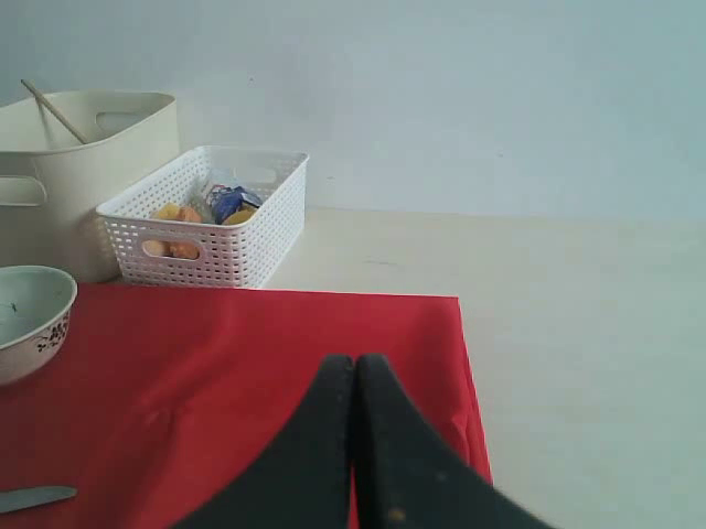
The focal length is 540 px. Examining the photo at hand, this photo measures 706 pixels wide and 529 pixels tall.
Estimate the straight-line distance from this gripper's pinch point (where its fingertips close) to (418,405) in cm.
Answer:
26.2

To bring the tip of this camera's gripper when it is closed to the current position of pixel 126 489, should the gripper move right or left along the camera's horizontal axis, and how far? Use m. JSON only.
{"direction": "left", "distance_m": 0.134}

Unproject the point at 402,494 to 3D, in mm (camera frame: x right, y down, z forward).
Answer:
(6, 31, 67)

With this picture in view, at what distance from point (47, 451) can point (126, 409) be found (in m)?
0.051

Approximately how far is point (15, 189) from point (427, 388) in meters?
0.396

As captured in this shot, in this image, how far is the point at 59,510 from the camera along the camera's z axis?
0.313m

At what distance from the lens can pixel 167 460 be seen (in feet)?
1.128

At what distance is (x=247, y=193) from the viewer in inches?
23.23

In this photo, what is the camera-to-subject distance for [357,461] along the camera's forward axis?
4.06 inches

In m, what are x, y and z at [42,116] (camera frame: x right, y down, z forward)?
(-0.372, -0.153, 0.664)

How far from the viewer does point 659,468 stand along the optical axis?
347mm

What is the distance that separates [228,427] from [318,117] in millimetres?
400

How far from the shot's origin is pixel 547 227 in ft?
2.152

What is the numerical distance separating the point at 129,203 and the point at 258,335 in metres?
0.202

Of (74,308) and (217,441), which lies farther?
(74,308)

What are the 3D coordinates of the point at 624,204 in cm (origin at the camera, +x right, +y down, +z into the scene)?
(32.3, -4.6, 64.6)

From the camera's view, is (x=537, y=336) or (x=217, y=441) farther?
(x=537, y=336)

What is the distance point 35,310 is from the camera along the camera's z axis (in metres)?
0.455

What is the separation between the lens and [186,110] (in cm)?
68.1

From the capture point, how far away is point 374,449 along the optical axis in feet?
0.262

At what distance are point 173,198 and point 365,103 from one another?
24.5 cm

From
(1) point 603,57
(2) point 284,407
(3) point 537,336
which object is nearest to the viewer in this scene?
(2) point 284,407

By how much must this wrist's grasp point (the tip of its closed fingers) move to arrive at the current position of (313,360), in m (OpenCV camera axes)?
(-0.030, 0.058, 0.304)

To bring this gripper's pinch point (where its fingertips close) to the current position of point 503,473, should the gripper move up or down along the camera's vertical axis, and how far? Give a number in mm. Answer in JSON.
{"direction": "down", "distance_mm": 111}

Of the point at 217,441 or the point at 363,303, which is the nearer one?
the point at 217,441

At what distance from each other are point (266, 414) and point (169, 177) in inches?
12.83

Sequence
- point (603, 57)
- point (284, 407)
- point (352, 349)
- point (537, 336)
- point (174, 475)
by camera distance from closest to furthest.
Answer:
1. point (174, 475)
2. point (284, 407)
3. point (352, 349)
4. point (537, 336)
5. point (603, 57)
